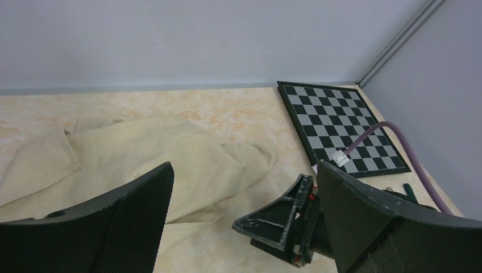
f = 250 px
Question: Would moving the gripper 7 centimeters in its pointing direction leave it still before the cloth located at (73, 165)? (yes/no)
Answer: Yes.

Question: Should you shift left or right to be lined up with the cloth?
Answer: Left.

